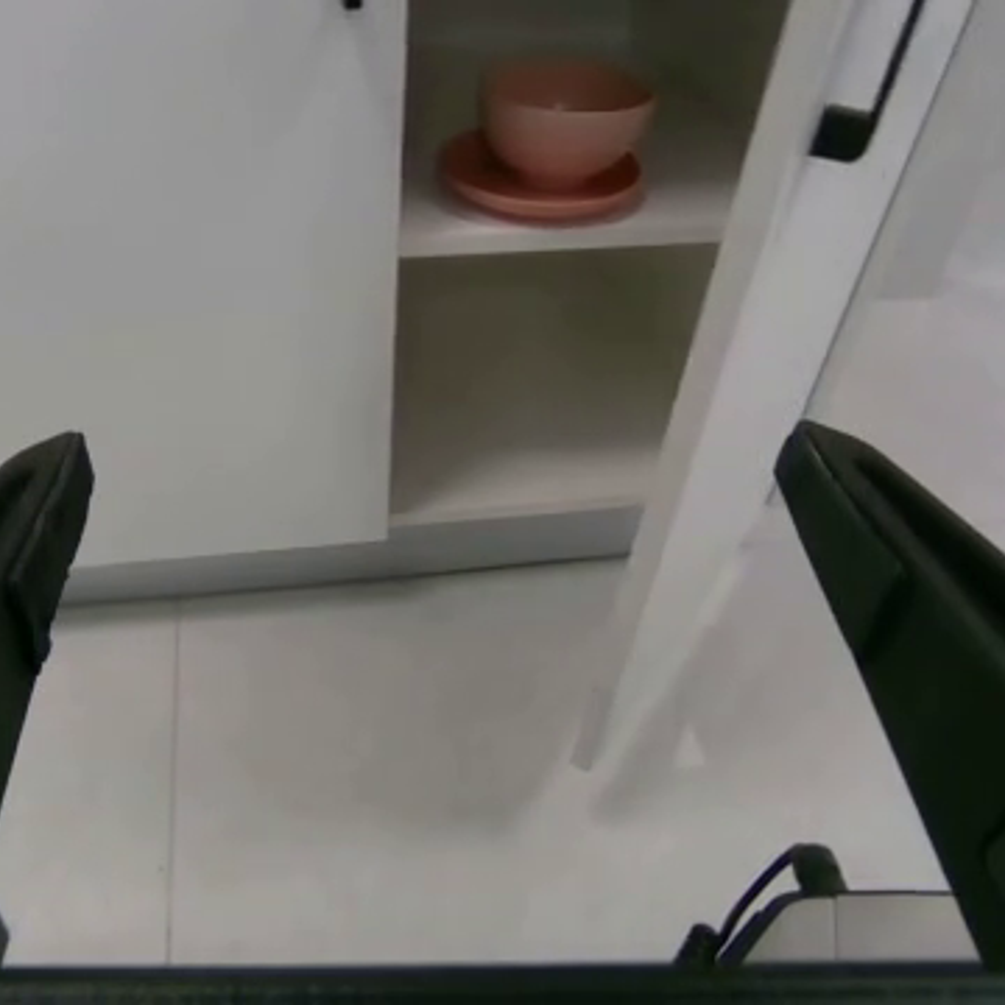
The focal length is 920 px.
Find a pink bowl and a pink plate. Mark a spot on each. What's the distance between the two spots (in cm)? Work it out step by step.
Pink bowl: at (537, 121), depth ≈ 69.0 cm
Pink plate: at (475, 171), depth ≈ 73.2 cm
Gap across the image ≈ 4.8 cm
Depth gap = 73.2 - 69.0 = 4.2 cm
Distance = √(gap across the image² + depth gap²) = √(4.8² + 4.2²) = 6.4 cm
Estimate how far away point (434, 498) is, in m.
0.848
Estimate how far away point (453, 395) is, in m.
0.936
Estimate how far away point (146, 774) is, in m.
0.776
